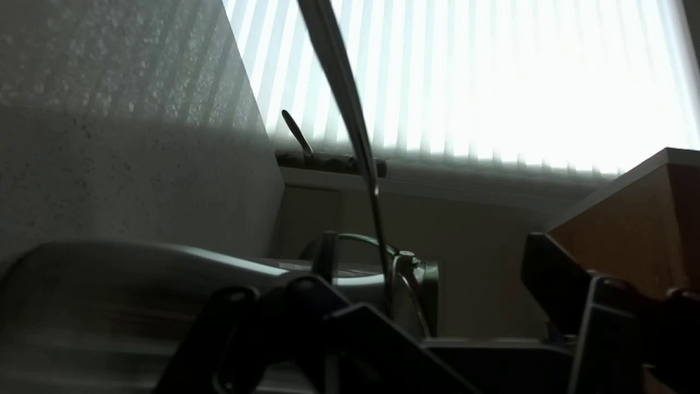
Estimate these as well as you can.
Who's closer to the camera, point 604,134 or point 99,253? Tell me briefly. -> Of point 604,134 and point 99,253, the shallower in depth is point 99,253.
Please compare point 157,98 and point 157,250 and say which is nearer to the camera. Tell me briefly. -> Of the two, point 157,98 and point 157,250, the one nearest the camera is point 157,250.
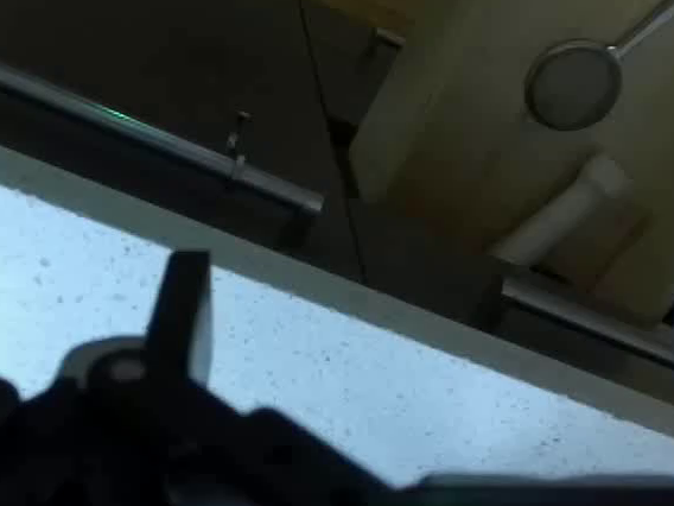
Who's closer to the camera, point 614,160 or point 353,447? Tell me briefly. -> Of point 614,160 and point 353,447, the shallower in depth is point 353,447.
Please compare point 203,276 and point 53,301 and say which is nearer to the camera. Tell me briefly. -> Of the two, point 203,276 and point 53,301, the one nearest the camera is point 203,276.
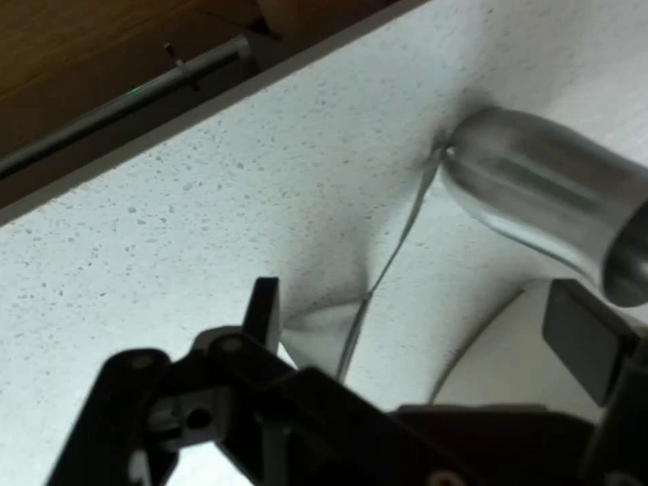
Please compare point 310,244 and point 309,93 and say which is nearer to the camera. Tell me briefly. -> Of the two, point 310,244 and point 309,93, the one nearest the camera is point 309,93.
